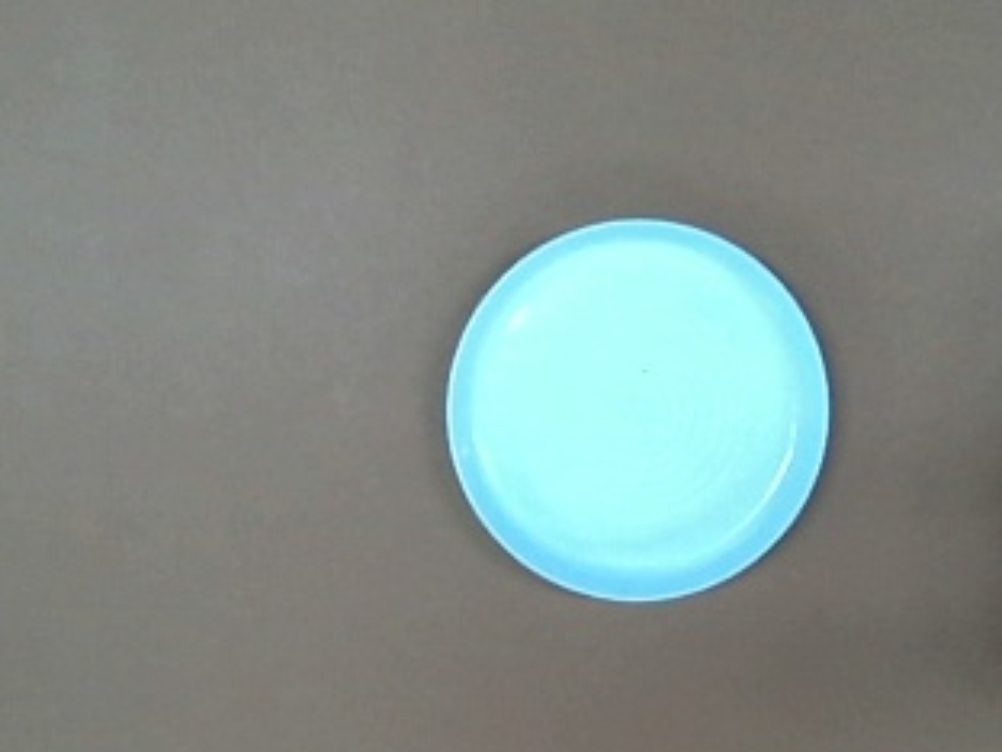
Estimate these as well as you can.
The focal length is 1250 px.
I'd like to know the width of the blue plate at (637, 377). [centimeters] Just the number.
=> 18.6
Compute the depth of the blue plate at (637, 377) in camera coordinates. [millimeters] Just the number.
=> 615
